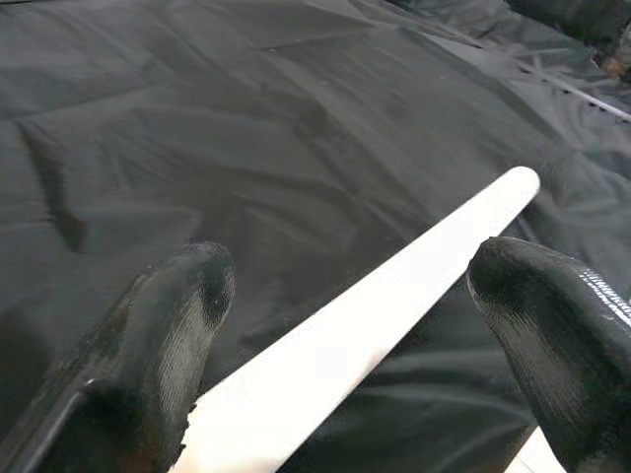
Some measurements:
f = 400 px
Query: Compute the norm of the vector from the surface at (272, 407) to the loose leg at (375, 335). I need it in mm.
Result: 54 millimeters
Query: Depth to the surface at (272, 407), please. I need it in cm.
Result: 14.1 centimeters
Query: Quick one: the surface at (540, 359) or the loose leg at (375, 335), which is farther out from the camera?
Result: the loose leg at (375, 335)
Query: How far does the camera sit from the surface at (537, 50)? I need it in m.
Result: 0.563 meters
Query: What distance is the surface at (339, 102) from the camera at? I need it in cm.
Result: 36.4 centimeters
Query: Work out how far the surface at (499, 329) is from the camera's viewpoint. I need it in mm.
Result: 90 millimeters
